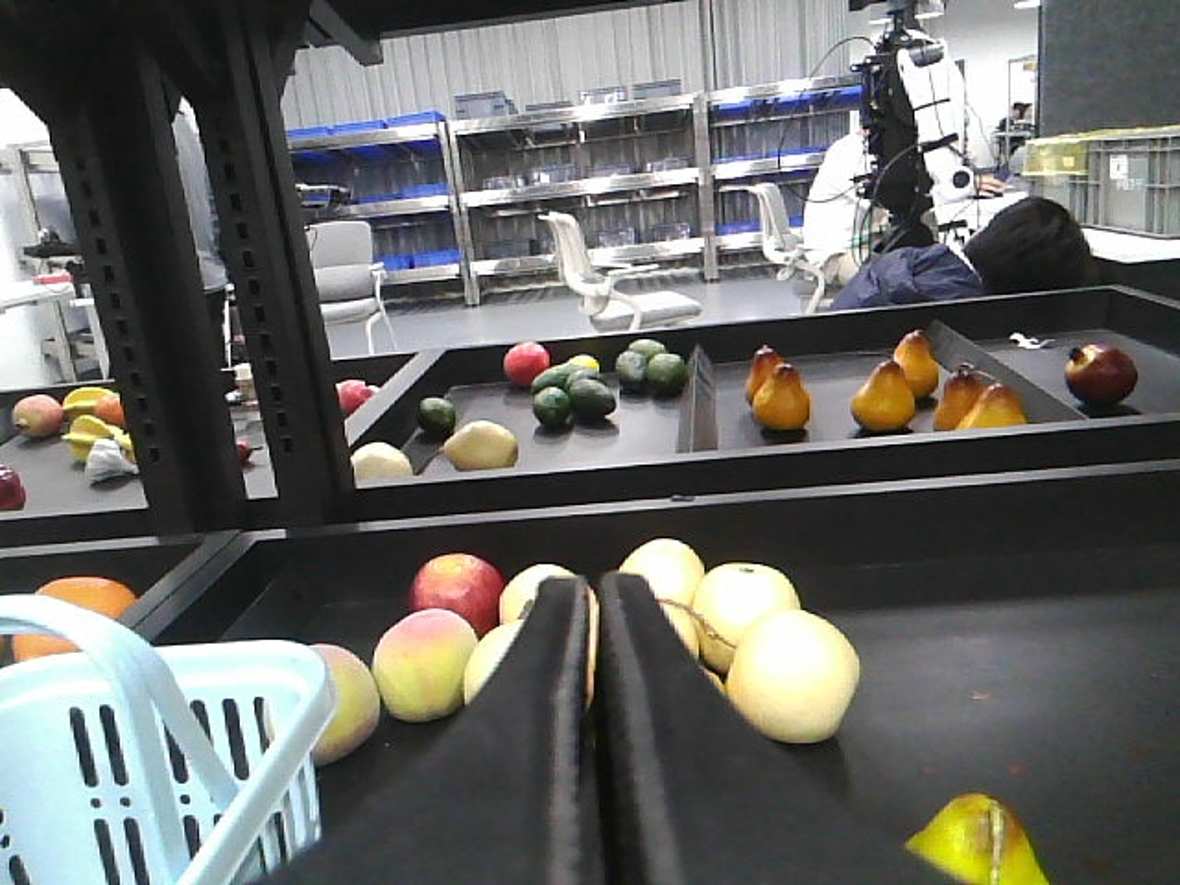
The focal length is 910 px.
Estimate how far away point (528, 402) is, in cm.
146.4
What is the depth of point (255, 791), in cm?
35.0
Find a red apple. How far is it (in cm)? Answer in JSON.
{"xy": [1099, 373], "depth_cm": 110.9}
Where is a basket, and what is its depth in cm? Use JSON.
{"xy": [157, 766], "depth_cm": 30.5}
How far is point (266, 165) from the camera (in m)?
0.806
